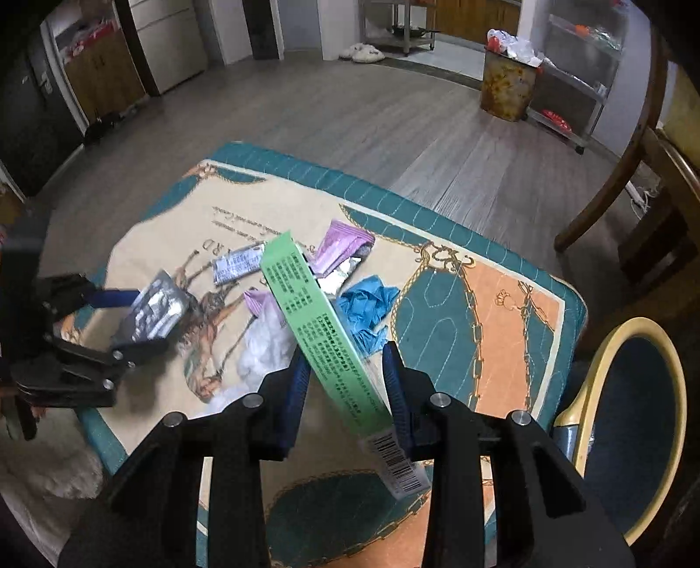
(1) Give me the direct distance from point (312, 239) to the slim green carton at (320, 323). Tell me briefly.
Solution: ~16.0 centimeters
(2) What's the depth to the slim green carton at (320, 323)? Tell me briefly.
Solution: Estimated at 9.6 centimeters.
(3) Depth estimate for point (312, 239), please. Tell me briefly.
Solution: Estimated at 24.4 centimeters.
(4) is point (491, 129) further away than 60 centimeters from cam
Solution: yes
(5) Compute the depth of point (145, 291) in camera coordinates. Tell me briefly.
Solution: Depth: 20.0 centimeters.
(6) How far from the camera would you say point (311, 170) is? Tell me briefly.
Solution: It's 28.7 centimeters away.
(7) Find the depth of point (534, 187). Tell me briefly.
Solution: Around 61.2 centimeters.
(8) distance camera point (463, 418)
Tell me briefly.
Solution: Approximately 6.7 centimeters.
